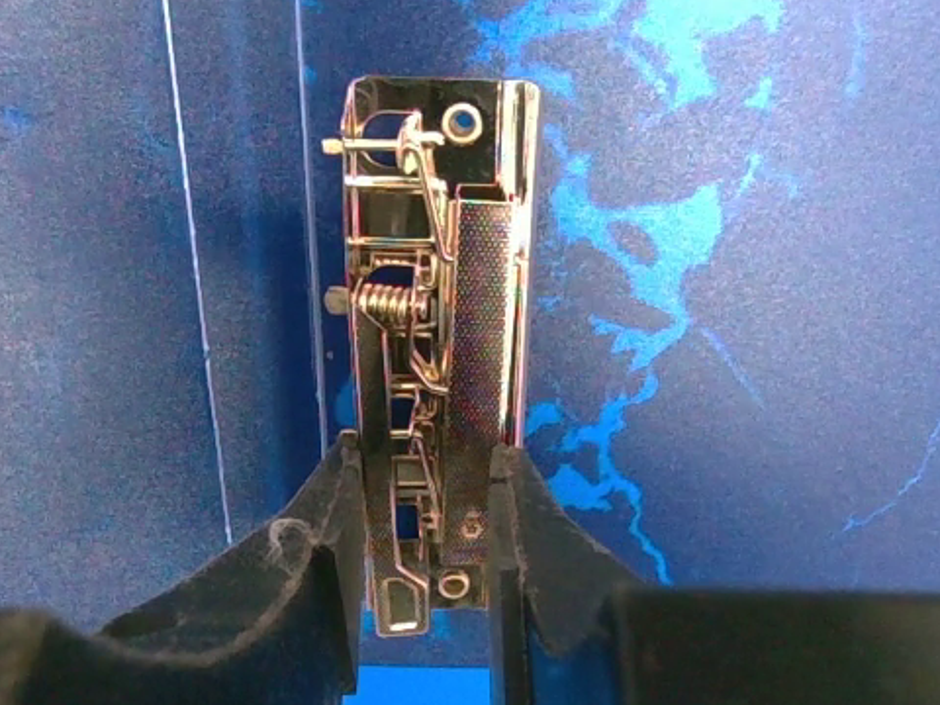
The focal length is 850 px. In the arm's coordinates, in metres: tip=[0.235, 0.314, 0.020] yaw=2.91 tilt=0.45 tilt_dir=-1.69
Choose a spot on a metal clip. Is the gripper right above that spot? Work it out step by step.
Metal clip: at (435, 183)
Where the gripper would land: (430, 467)
Offset right in the picture: about 0.002 m
Offset up in the picture: about 0.051 m
Picture right, in the arm's axes = (cos(yaw), sin(yaw)) = (cos(2.91), sin(2.91)) = (-0.973, 0.230)
Picture up, in the arm's axes = (-sin(yaw), cos(yaw)) = (-0.230, -0.973)
Move = offset right * picture right + offset up * picture up = 0.002 * (-0.973, 0.230) + 0.051 * (-0.230, -0.973) = (-0.014, -0.049) m
Goal = tip + move = (0.235, 0.314) + (-0.014, -0.049) = (0.221, 0.265) m
Distance to move = sqrt((-0.014)^2 + (-0.049)^2) = 0.051 m
Lined up (within 0.02 m)? 0.051 >= 0.02, so no
